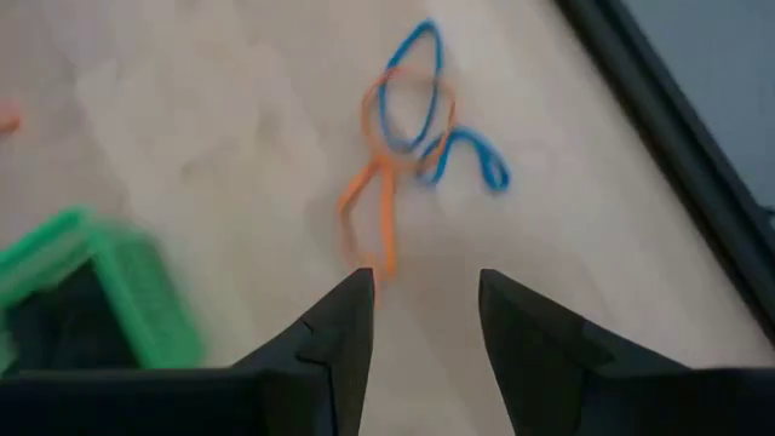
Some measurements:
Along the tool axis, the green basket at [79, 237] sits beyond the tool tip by 11.1 centimetres.
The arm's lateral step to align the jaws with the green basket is 19.0 centimetres to the left.
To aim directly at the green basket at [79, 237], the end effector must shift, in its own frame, down.
